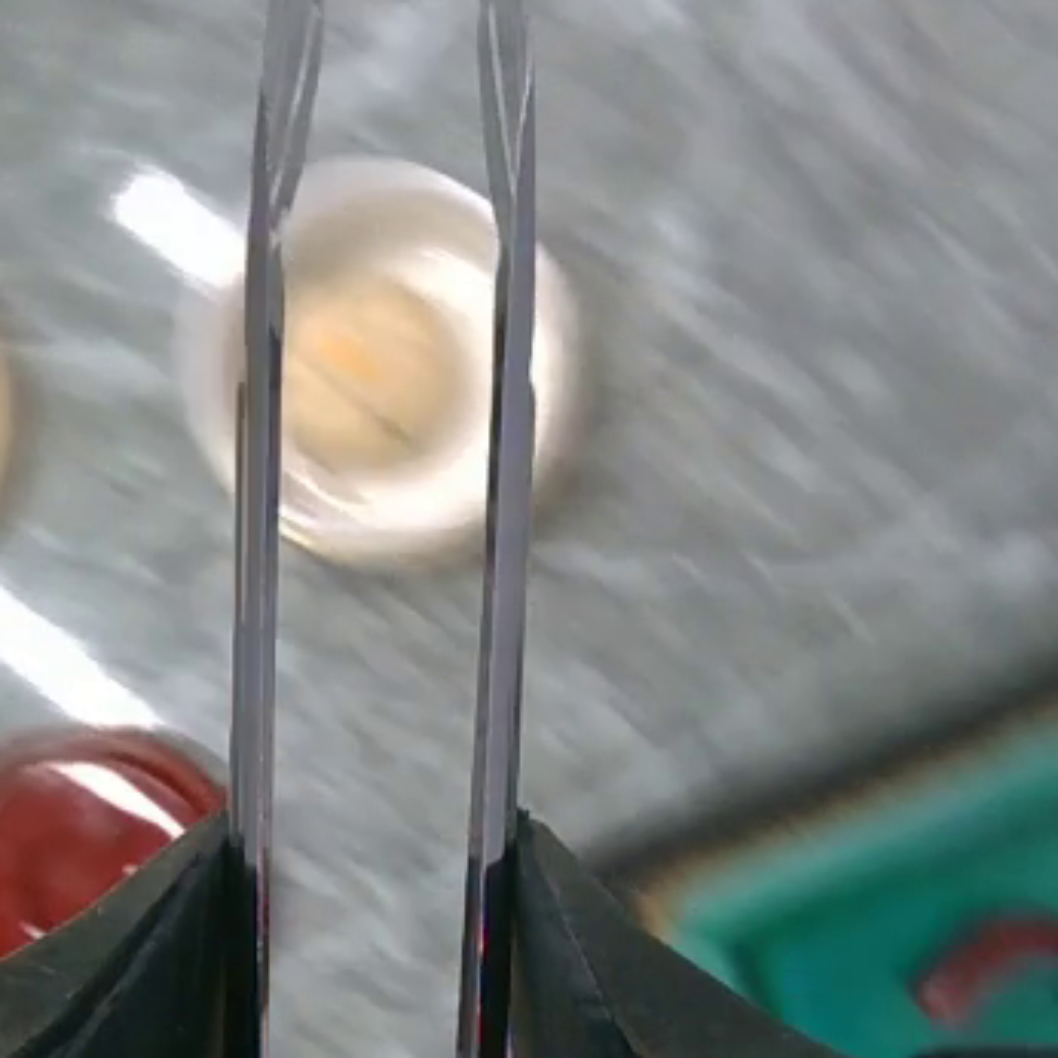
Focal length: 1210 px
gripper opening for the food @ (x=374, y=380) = 2.1 in
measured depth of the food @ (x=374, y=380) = 14.4 in
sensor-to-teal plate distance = 14.8 in
